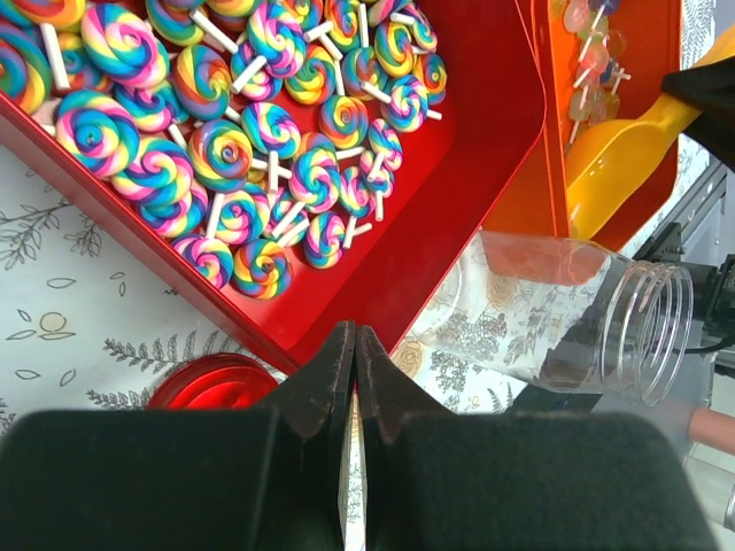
depth of the surface at [426, 286] - 7.8 in
the surface at [490, 93] rearward offset from the surface at [110, 109] - 3.5 in
the surface at [115, 171] ↔ the surface at [698, 37] distance - 25.4 in
the surface at [616, 239] depth value - 14.2 in
estimated depth of the surface at [115, 171] - 5.9 in
depth to the surface at [698, 37] - 20.2 in
the surface at [47, 344] distance from viewpoint - 6.1 in
